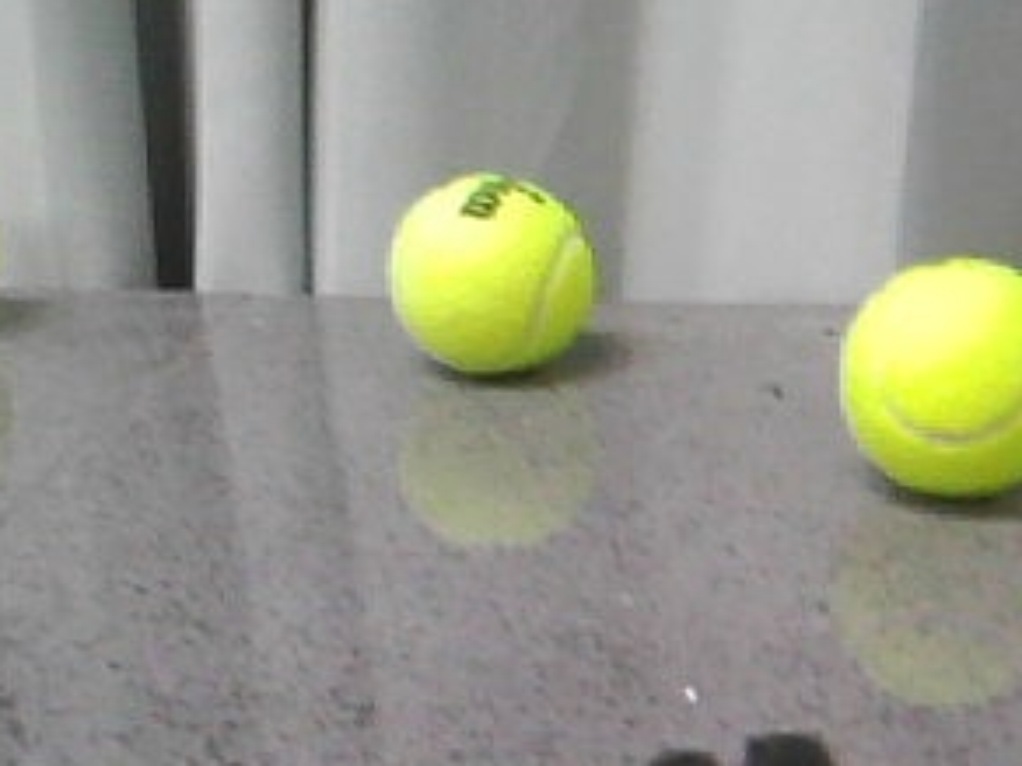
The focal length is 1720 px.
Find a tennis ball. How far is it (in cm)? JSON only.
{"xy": [960, 358], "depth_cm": 44.9}
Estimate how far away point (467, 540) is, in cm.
44.7
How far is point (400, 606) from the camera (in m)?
0.410
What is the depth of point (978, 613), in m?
0.413
